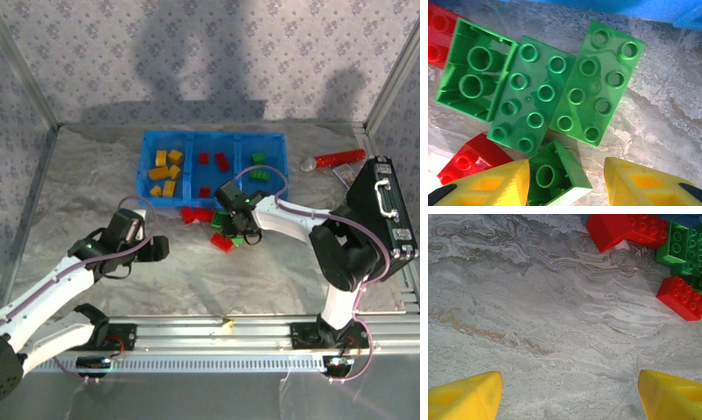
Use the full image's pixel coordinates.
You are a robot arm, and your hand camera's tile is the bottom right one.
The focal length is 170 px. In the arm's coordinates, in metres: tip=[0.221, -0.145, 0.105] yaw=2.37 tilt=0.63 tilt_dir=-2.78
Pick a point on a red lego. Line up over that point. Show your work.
Red lego: pixel (680, 298)
Spot straight below the gripper: (544, 358)
Error right in the image ~ 0.171 m
Error up in the image ~ 0.073 m
Image right, in the arm's axes = (cos(yaw), sin(yaw)) = (cos(2.37), sin(2.37)) = (-0.717, 0.697)
Image up, in the arm's axes = (-sin(yaw), cos(yaw)) = (-0.697, -0.717)
Move = error right * image right + error up * image up = 0.171 * (-0.717, 0.697) + 0.073 * (-0.697, -0.717) = (-0.173, 0.067) m
Goal = tip + move = (0.221, -0.145) + (-0.173, 0.067) = (0.048, -0.078) m
Length of the move = sqrt((-0.173)**2 + 0.067**2) = 0.186 m
Lined up to begin with (within 0.02 m)? 0.186 >= 0.02, so no
